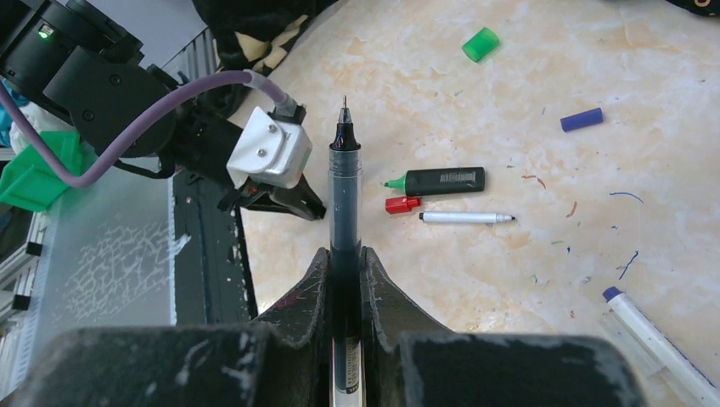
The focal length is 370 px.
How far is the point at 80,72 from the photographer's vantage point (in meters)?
0.229

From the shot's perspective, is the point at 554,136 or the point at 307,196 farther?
the point at 307,196

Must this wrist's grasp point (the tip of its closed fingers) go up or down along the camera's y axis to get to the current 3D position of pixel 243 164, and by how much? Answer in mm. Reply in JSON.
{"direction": "up", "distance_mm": 50}

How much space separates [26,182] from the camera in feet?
2.500

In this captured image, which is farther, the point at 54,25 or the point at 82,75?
the point at 54,25

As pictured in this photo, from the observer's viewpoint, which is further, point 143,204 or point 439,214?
point 143,204

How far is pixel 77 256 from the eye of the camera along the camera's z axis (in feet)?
2.183

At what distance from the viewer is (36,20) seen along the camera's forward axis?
0.828ft

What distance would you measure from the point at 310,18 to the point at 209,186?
30.9 centimetres

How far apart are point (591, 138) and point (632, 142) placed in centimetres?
2.9

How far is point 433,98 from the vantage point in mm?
406

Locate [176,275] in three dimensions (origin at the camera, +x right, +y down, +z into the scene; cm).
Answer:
(-25.3, 9.6, 50.1)

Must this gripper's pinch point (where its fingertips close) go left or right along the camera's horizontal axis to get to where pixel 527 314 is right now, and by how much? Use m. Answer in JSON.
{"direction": "right", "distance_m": 0.133}

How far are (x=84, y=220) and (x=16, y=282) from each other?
22.3 centimetres

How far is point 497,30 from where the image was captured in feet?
1.307

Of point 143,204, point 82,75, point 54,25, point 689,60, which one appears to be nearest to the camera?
point 82,75

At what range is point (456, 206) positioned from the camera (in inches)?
13.53

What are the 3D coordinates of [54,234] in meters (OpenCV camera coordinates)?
(-0.633, 0.059, 0.752)

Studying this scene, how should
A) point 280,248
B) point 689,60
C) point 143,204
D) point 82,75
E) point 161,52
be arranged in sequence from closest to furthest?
point 82,75, point 689,60, point 280,248, point 143,204, point 161,52

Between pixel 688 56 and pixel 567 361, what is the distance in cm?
38.3

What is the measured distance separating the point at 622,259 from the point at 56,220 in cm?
98.8

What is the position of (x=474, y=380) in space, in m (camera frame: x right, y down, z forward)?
(0.010, 0.015, 0.032)

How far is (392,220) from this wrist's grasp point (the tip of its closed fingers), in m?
0.227

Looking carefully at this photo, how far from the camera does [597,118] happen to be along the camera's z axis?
0.994 ft

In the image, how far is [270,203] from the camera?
37.2cm

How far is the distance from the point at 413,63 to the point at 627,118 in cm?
23.5

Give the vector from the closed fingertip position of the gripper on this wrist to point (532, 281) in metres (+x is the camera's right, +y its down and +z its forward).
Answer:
(0.140, 0.039, 0.138)
